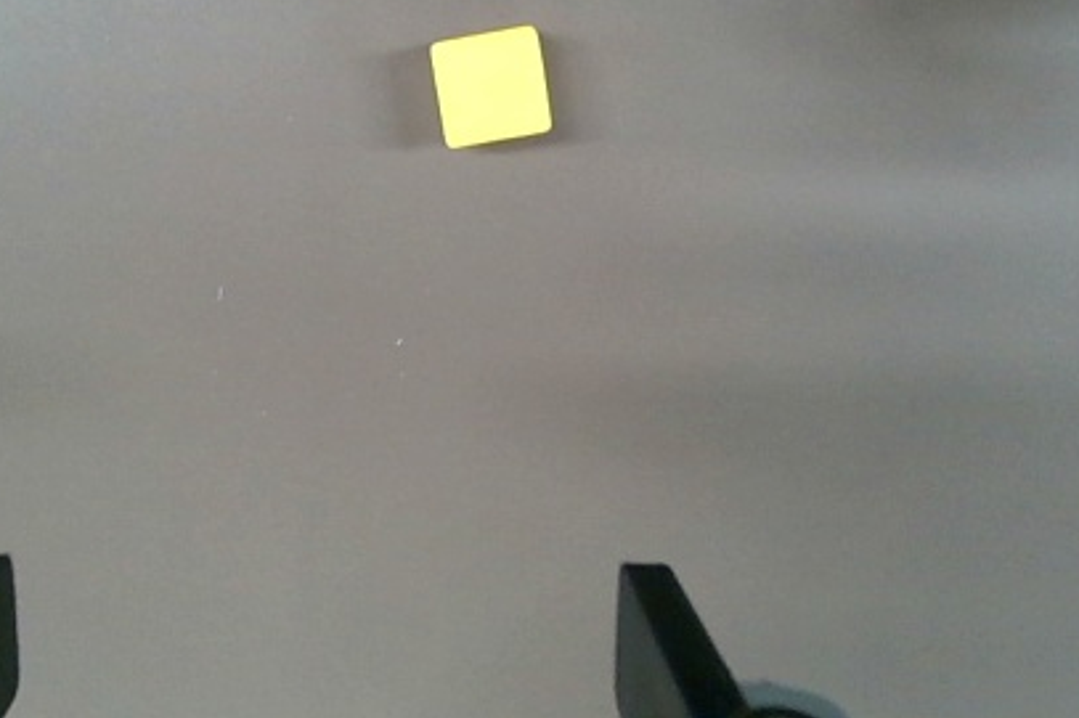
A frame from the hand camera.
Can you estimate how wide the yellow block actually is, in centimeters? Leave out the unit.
5.0

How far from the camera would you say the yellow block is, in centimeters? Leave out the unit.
47.5

